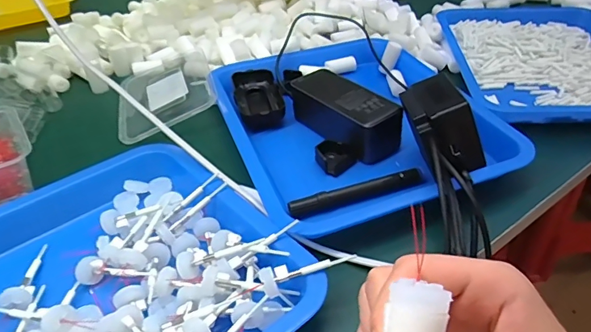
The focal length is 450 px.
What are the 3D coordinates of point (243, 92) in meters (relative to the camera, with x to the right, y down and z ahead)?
(-0.063, -0.092, 0.566)

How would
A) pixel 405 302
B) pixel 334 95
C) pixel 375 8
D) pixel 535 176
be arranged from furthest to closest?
1. pixel 375 8
2. pixel 535 176
3. pixel 334 95
4. pixel 405 302

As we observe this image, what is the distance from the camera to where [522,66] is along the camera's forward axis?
581 millimetres

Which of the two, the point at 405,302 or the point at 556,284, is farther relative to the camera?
the point at 556,284

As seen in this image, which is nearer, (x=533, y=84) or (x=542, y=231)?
(x=533, y=84)

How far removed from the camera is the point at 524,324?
16.6 centimetres

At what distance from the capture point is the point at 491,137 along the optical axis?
1.457ft

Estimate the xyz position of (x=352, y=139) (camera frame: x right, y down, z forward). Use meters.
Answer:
(0.061, -0.027, 0.464)

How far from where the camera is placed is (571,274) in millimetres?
1179

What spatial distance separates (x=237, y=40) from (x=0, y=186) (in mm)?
354

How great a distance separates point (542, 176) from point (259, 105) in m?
0.374

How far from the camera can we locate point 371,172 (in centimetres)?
44.7

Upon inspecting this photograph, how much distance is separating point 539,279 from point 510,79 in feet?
2.881

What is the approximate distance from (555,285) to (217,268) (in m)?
1.177

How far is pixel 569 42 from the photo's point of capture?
1.995 feet

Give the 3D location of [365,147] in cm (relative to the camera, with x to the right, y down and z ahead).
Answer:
(7.2, -1.8, 44.6)

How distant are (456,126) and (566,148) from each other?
0.250 m

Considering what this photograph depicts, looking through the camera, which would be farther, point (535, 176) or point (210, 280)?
point (535, 176)

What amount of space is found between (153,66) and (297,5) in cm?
25.0

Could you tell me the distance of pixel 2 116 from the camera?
1.565 feet

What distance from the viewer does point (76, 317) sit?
12.26 inches

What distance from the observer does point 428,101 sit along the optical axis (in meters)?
0.385

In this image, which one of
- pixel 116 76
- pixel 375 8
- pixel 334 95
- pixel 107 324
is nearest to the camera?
pixel 107 324
